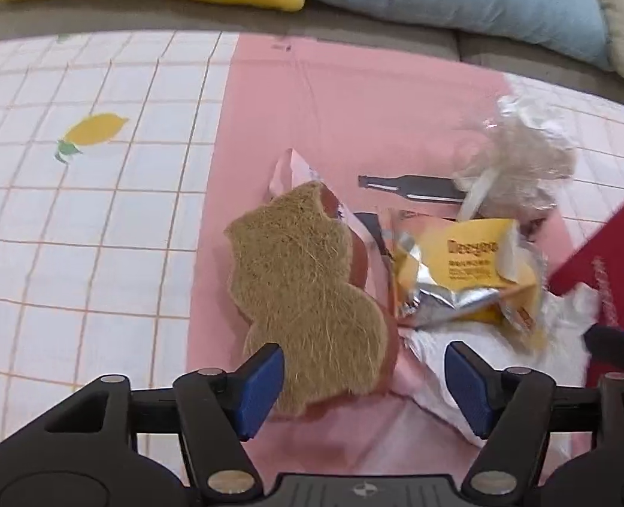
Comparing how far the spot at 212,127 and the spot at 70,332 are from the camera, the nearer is the spot at 70,332.
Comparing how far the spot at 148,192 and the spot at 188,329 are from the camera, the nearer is the spot at 188,329.
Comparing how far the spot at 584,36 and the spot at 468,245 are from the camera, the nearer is the spot at 468,245.
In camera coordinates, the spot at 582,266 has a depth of 26.8 cm.
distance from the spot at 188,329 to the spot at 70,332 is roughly 7.9 cm
